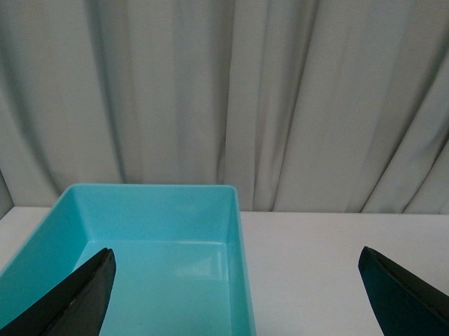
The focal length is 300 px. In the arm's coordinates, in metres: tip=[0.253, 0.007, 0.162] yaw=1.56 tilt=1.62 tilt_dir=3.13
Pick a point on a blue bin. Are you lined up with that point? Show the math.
Blue bin: pixel (160, 217)
Where the gripper would land if it went straight down: below the picture
Error right in the picture ≈ -0.069 m
Error up in the picture ≈ 0.299 m
Picture right, in the arm's axes = (cos(yaw), sin(yaw)) = (cos(1.56), sin(1.56)) = (0.011, 1.000)
Picture up, in the arm's axes = (-sin(yaw), cos(yaw)) = (-1.000, 0.011)
Move = error right * picture right + error up * picture up = -0.069 * (0.011, 1.000) + 0.299 * (-1.000, 0.011) = (-0.300, -0.066) m
Goal = tip + move = (0.253, 0.007) + (-0.300, -0.066) = (-0.047, -0.059) m
Length of the move = sqrt((-0.300)^2 + (-0.066)^2) = 0.307 m
Lined up (within 0.02 m)? 0.307 >= 0.02, so no
